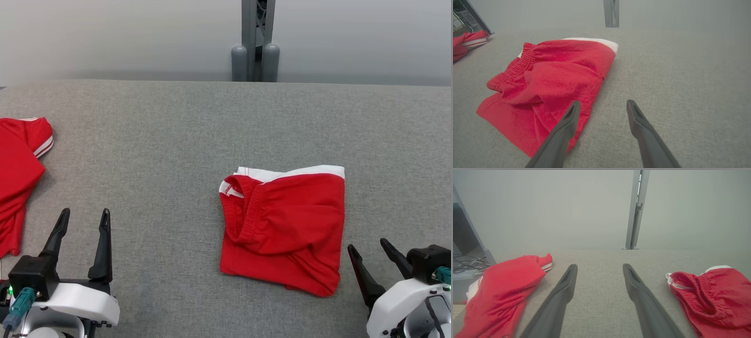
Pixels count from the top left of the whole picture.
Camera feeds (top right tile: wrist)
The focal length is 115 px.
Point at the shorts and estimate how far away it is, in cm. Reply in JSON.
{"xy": [550, 79], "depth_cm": 12.9}
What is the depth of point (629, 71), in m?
0.192
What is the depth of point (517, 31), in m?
0.405
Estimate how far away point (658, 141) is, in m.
0.065
